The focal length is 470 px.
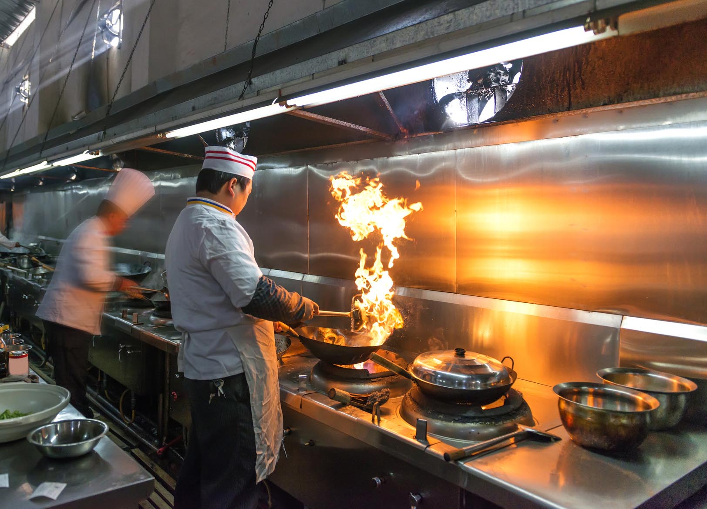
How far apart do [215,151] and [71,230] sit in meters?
6.60

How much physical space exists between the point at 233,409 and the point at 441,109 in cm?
200

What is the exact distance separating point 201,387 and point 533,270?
5.84 feet

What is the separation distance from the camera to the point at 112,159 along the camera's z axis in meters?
5.63

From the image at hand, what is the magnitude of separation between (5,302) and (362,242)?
23.7ft

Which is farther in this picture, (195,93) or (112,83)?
(112,83)

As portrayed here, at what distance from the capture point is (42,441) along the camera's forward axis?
1.58 metres

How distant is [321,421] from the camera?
2.27m

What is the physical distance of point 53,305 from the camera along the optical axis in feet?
11.4

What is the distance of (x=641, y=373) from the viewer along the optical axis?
1.98 m

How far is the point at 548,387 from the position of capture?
2381 millimetres

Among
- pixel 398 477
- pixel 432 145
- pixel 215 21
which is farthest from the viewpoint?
pixel 215 21

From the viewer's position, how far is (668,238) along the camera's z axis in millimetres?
2014

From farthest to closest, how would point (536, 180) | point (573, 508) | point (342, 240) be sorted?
point (342, 240), point (536, 180), point (573, 508)

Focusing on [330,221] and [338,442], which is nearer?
[338,442]

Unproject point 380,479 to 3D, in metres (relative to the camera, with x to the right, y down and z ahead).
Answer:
(0.11, 0.94, 1.95)

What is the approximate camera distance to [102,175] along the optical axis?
665 cm

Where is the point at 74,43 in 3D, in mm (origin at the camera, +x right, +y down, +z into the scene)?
(-4249, -3216, 7109)

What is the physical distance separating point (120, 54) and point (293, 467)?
18.4ft

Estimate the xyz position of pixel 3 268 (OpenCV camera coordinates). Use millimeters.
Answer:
(-5575, 218, 7438)

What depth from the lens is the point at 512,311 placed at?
253 centimetres

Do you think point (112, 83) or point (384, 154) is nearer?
point (384, 154)

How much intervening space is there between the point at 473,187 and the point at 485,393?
1246 millimetres
